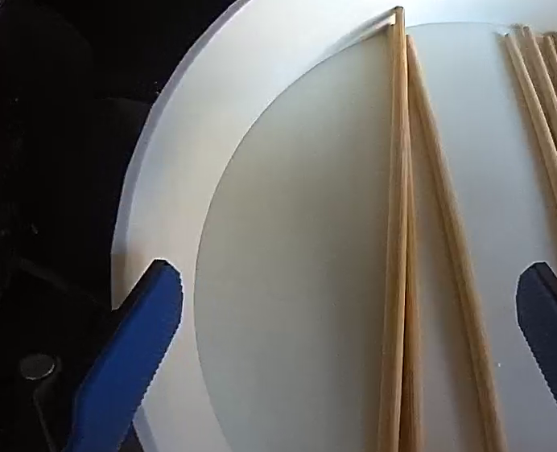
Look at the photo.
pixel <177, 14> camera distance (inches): 10.0
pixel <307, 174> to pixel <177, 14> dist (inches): 5.2
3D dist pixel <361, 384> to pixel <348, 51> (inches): 5.6
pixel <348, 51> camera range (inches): 8.3
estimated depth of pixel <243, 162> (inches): 7.7
